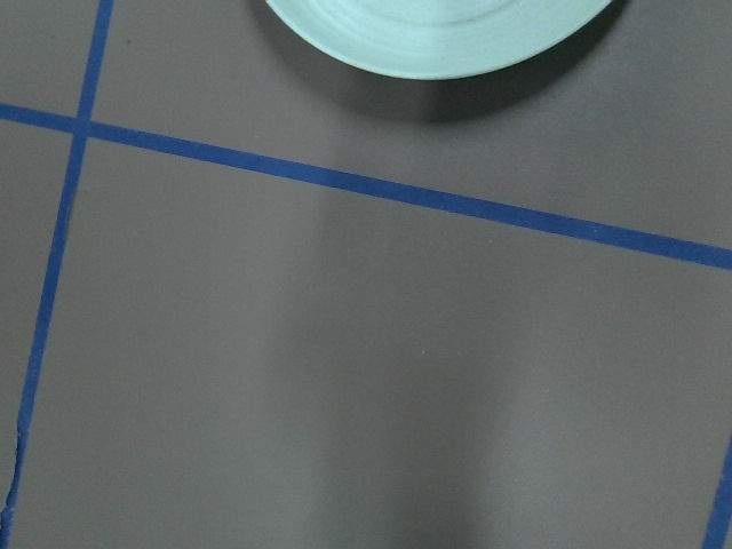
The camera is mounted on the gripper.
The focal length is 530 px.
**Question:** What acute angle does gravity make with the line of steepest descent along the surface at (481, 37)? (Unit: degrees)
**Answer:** 67

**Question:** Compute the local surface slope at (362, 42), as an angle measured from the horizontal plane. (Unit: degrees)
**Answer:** 31

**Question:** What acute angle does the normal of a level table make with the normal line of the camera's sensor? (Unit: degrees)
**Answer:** 10

